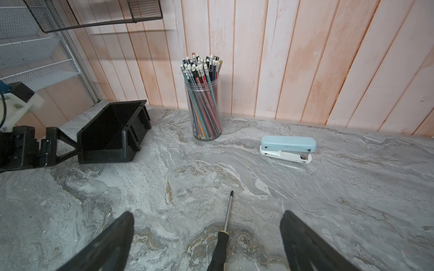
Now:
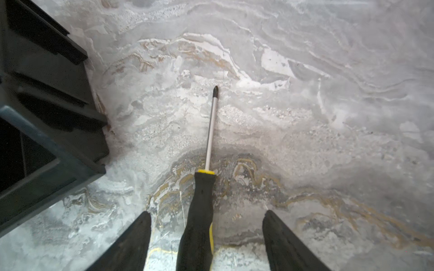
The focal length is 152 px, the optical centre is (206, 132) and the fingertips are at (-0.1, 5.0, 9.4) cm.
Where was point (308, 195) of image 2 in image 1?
[278, 260]
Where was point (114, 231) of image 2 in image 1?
[161, 264]
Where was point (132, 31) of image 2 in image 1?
[192, 155]
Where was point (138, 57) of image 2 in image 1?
[193, 167]
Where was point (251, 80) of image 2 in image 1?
[249, 191]
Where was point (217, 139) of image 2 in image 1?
[230, 218]
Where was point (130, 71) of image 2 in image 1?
[188, 173]
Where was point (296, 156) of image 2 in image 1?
[271, 236]
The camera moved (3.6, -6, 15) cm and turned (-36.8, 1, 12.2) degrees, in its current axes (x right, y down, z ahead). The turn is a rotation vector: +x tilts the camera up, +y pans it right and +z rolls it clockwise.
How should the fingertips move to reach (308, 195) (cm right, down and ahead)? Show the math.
Same point in image 1: (278, 260)
Lens distortion: small, but non-square pixels can throw off triangulation
Depth by eye ≈ 11.6 cm
Right of the camera ≈ 7.8 cm
Down from the camera ≈ 4.5 cm
From the fingertips = (right, down, depth) − fingertips = (7.8, 4.5, 11.6) − (-0.1, 5.0, 9.4) = (7.9, -0.5, 2.2) cm
Would closing now pinch that exact spot? no
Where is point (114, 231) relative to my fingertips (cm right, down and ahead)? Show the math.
Same point in image 1: (161, 264)
Lens distortion: small
Without the rotation = (161, 264) rotated by (36.8, -1, -12.2) degrees = (183, 148)
Shift in y = 148 − 231 = -83 px
Pixels from centre = 148 − 132 = 16 px
Depth = (focal length × move down − pixels from centre × move ahead) / shift = (152 × (-6) − 16 × 15) / (-83) = (-912 − 240) / (-83) = -1152 / (-83) = 13.9 cm
Right of the camera ≈ -8.4 cm
Down from the camera ≈ 8.5 cm
From the fingertips = (right, down, depth) − fingertips = (-8.4, 8.5, 13.9) − (-0.1, 5.0, 9.4) = (-8.3, 3.5, 4.5) cm
Would closing now pinch that exact spot? no
